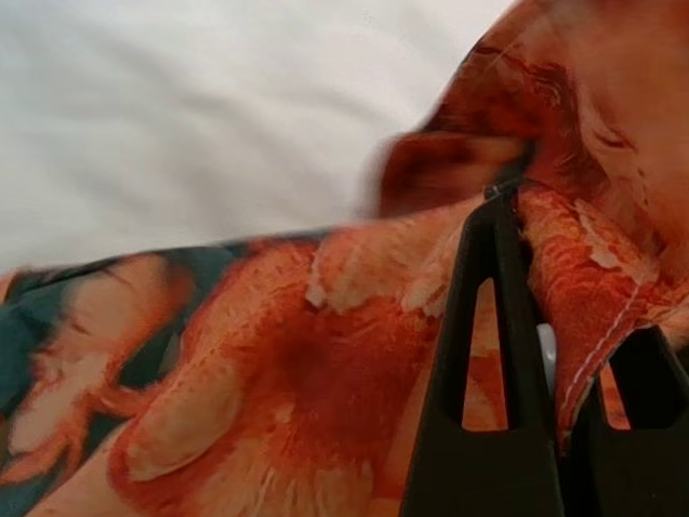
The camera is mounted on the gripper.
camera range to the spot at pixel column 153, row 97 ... 40.3 cm.
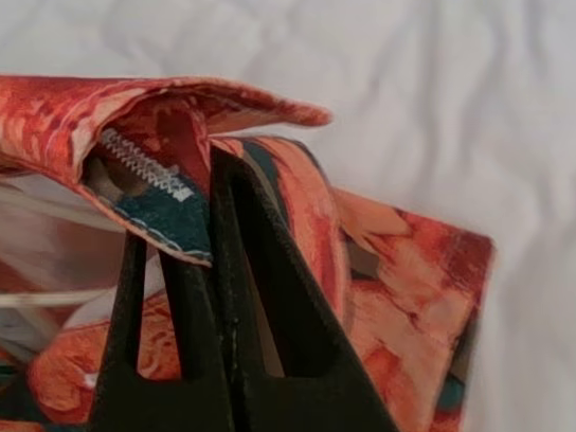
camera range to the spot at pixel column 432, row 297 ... 35.0 cm.
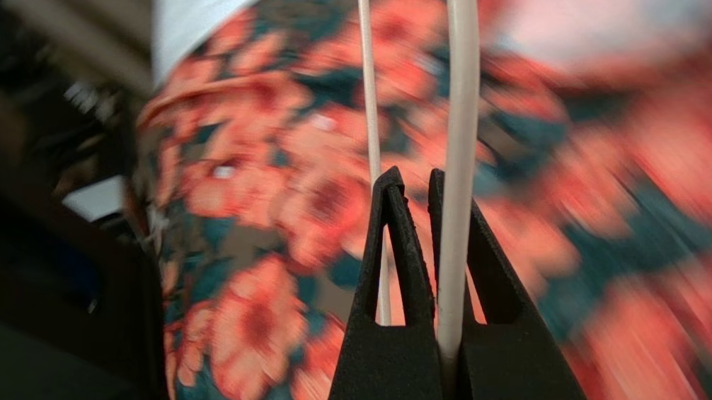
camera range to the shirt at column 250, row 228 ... 38.7 cm.
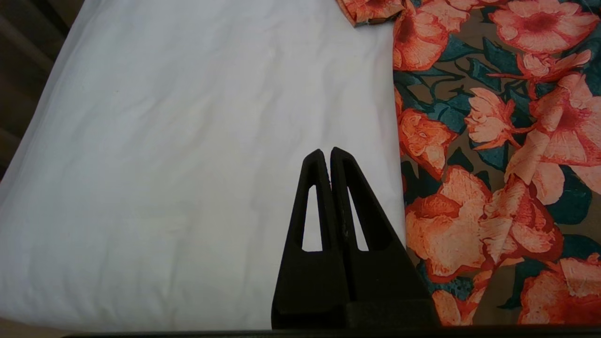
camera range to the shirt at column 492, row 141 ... 29.1 cm.
